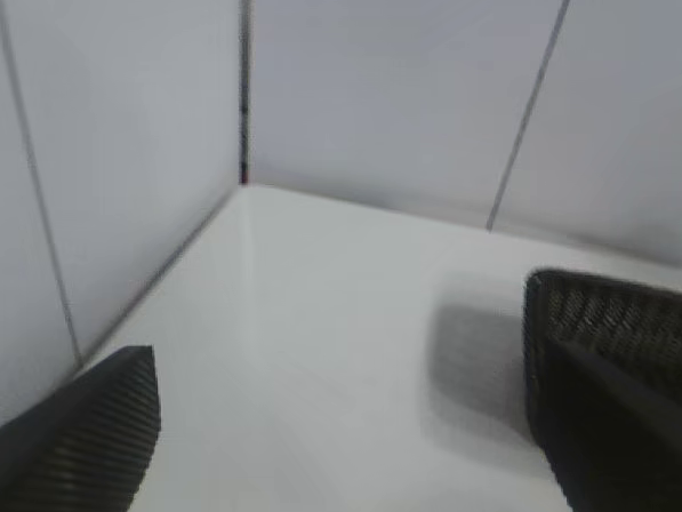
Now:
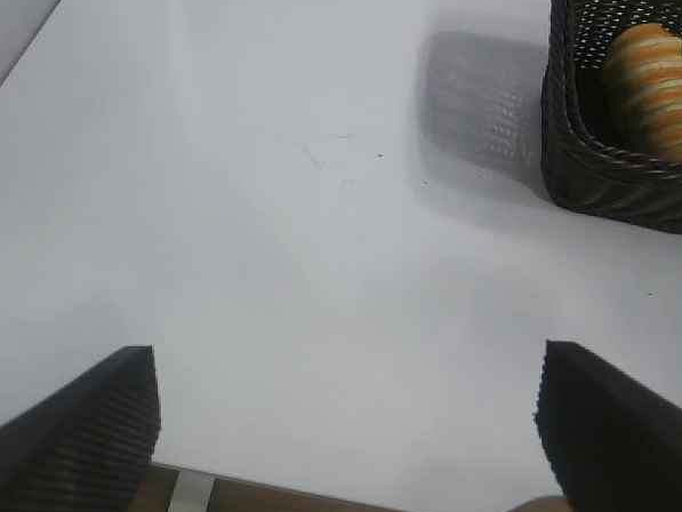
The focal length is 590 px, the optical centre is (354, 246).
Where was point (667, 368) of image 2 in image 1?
hidden
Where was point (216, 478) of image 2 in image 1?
out of view
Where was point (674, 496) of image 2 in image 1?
on the gripper
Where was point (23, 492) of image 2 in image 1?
on the gripper
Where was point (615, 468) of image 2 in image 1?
on the gripper
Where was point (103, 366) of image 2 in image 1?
on the gripper
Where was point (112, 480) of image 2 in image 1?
on the gripper
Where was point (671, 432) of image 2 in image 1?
on the gripper
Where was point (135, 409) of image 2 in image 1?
on the gripper
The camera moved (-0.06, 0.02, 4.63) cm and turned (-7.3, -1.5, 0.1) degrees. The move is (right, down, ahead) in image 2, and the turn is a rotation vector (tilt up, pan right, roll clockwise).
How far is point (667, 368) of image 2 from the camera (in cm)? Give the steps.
Match in image 1: hidden, so can't triangulate
Depth ≈ 39.1 cm
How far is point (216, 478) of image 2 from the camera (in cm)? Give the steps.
Match in image 1: out of view, so can't triangulate
Depth ≈ 33.0 cm
